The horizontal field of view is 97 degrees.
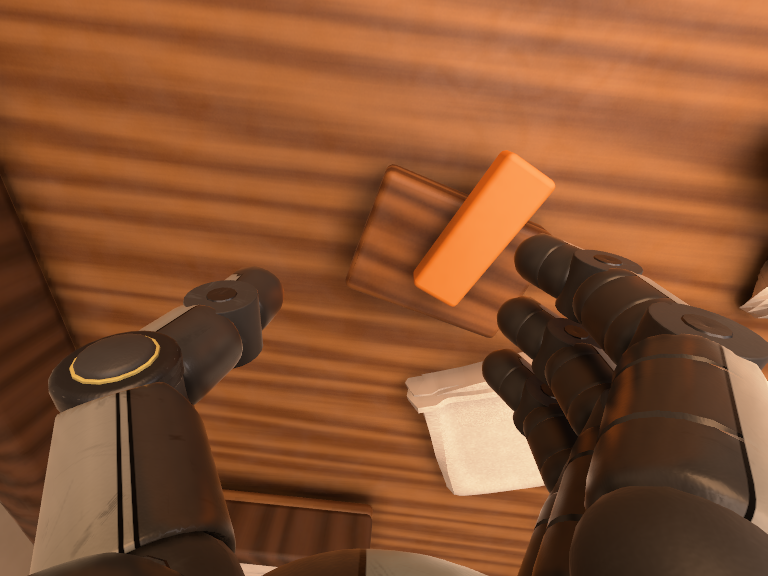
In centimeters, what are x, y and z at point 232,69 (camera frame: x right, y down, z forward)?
(-13.9, -20.1, 31.3)

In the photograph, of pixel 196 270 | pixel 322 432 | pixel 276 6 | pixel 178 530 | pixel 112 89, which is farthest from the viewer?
pixel 322 432

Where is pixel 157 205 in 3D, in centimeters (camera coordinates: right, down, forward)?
(-25.2, -9.2, 37.7)

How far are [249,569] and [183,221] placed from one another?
678 mm

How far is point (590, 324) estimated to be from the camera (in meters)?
0.10

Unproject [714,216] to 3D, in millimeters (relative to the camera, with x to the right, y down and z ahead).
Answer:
(344, -74, 354)

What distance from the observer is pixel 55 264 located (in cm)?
42.0

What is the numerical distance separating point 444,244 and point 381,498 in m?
0.53

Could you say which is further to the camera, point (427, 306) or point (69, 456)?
point (427, 306)

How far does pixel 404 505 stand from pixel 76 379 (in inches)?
26.41

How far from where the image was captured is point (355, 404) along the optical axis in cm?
50.9

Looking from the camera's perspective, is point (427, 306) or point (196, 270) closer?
point (427, 306)

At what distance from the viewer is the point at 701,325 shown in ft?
0.26

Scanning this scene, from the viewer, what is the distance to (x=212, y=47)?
12.02 inches

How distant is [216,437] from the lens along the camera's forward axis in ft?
1.84

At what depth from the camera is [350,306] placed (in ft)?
1.40

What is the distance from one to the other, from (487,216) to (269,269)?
0.850 ft

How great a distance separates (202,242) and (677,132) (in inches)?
19.77

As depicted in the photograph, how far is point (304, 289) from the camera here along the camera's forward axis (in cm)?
41.9

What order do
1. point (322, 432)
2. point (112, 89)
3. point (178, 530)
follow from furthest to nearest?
point (322, 432) > point (112, 89) > point (178, 530)

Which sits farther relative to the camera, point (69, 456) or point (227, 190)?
point (227, 190)

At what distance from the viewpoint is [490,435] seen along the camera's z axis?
0.48m

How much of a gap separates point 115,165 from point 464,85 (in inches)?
14.36
